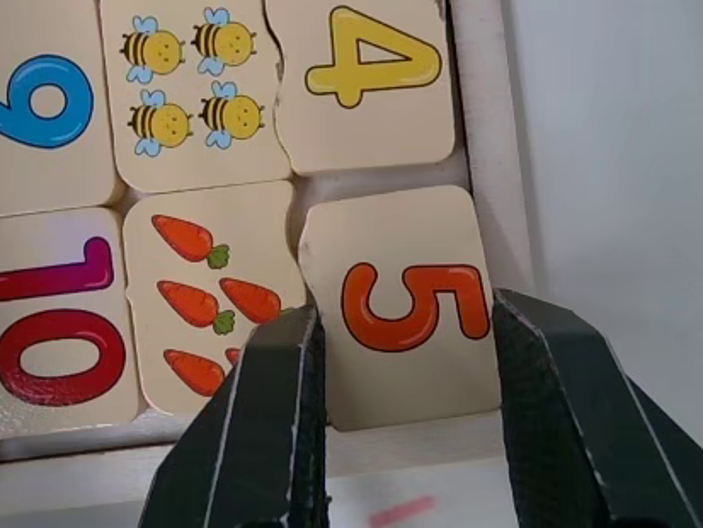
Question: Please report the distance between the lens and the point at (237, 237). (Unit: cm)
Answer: about 10.6 cm

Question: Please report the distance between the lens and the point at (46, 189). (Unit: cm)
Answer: about 10.6 cm

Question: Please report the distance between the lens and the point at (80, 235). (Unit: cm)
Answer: about 10.6 cm

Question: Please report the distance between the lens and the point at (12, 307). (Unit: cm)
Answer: about 10.6 cm

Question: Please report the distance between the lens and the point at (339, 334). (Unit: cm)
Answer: about 10.0 cm

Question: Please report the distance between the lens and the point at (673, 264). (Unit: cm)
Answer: about 11.0 cm

